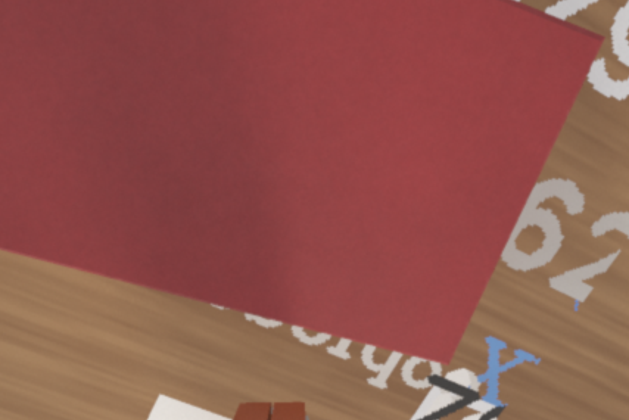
<question>how much further does the gripper need to advance to be level with the point at (600, 64)
(in centimeters) Just the number.</question>
<answer>1.5</answer>
<question>My hand camera: how far up or down to the block located at (199, 93) from my aim in centimeters?</question>
<answer>up 6.5</answer>
<question>Determine the left-right offset of the block located at (199, 93) from the fingertips. (in centimeters)</question>
<answer>left 0.4</answer>
